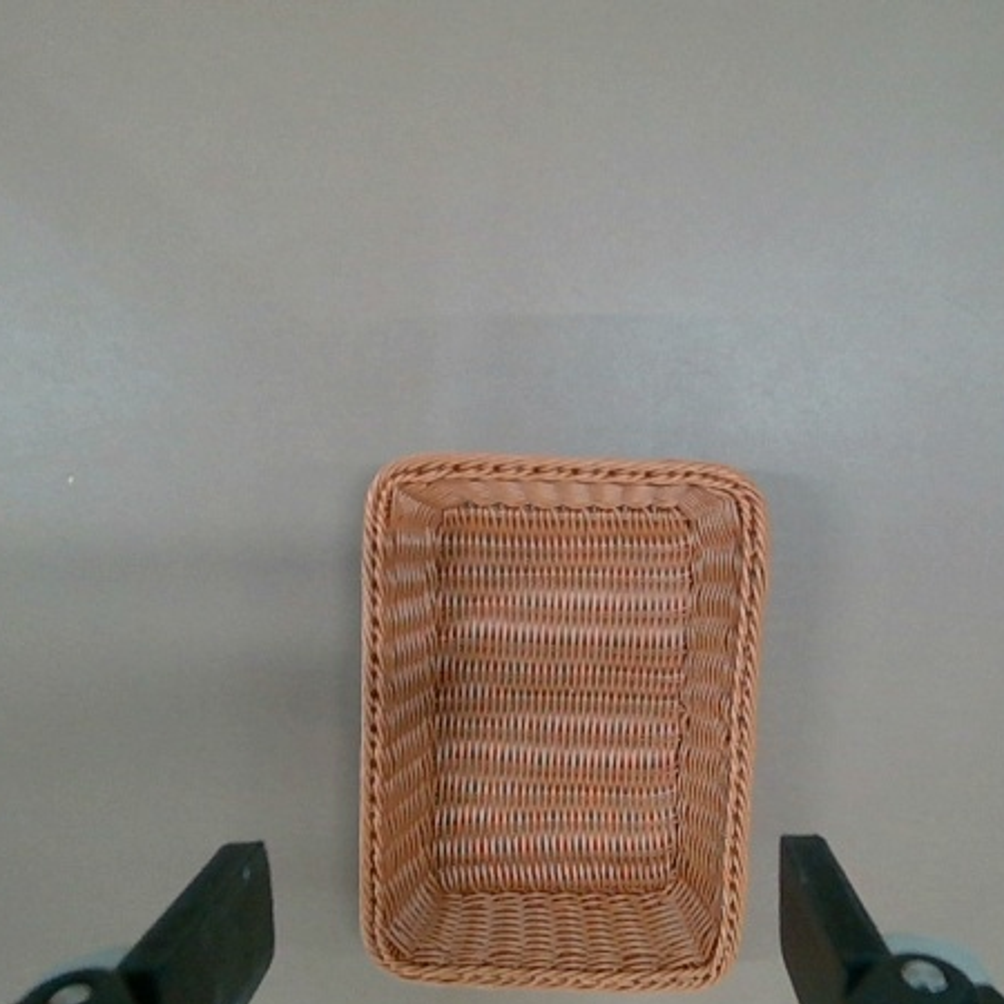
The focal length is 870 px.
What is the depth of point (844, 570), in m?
0.58
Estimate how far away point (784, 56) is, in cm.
55.1
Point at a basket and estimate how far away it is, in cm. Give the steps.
Pixel: (380, 737)
Edge pixels: (552, 986), (568, 462)
Apparent span = √((568 - 552)² + (986 - 462)²) = 524 px
Real span ≈ 33.4 cm
Distance from the camera = focal length × real span / apparent span = 870 × 33.4 / 524 = 55.5 cm
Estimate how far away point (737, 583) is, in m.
0.53
